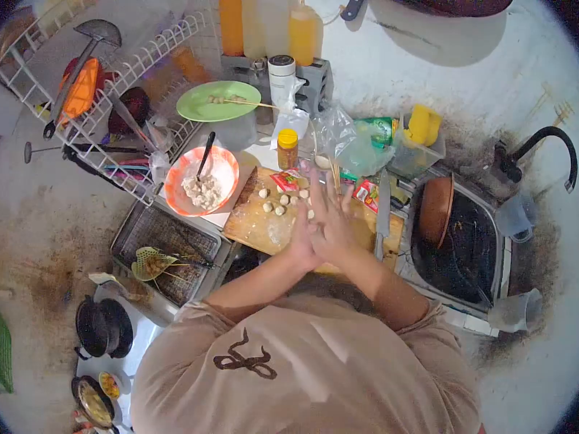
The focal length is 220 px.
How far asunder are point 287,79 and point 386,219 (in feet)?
1.35

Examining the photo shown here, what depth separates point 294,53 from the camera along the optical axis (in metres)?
0.46

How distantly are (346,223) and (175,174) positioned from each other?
412 mm

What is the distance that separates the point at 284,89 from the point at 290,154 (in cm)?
16.7

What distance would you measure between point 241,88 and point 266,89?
66mm

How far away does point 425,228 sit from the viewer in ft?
1.72

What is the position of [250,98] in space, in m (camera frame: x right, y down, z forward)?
(-0.098, -0.304, 0.506)

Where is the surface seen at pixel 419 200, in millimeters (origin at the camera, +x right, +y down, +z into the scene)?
(371, -49, 556)

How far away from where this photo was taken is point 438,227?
0.50 m

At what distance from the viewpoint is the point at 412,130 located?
1.521ft

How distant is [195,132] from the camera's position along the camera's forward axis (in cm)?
59.2

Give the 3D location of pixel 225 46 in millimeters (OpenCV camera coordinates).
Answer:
(-175, -489, 478)

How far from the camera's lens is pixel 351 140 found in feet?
1.54

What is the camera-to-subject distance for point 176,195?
0.49 m

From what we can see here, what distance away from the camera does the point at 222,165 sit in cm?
53.1

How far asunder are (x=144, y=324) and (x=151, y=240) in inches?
12.76

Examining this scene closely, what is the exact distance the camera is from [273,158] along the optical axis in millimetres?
596
